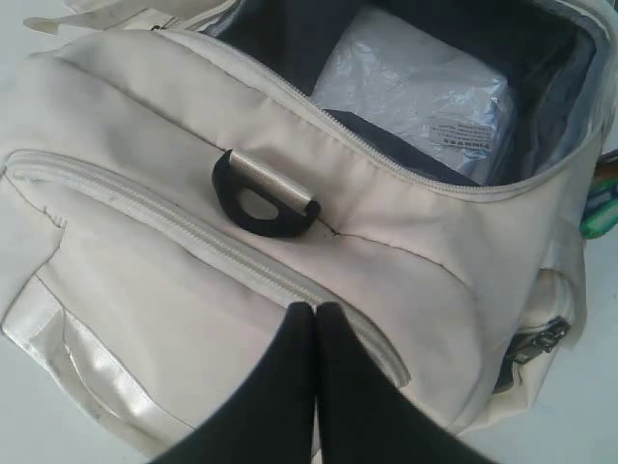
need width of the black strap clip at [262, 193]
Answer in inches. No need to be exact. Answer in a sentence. Side to side, the width of the black strap clip at [262, 193] is about 1 inch.
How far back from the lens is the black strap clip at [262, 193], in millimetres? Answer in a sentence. The range from the camera to the black strap clip at [262, 193] is 198 millimetres.
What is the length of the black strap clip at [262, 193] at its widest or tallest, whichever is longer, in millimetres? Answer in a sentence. In the real world, the longest dimension of the black strap clip at [262, 193] is about 46 millimetres.
